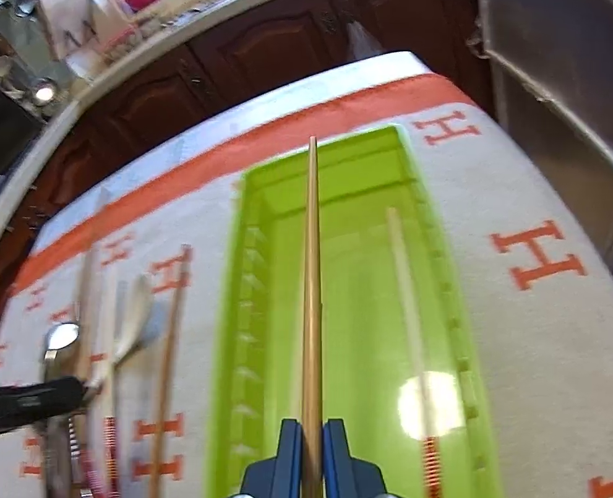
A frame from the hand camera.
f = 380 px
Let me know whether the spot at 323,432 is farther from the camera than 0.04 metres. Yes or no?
Yes
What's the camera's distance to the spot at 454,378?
0.17 metres
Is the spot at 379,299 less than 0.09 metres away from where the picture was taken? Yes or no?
No
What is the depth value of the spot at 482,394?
0.12 metres
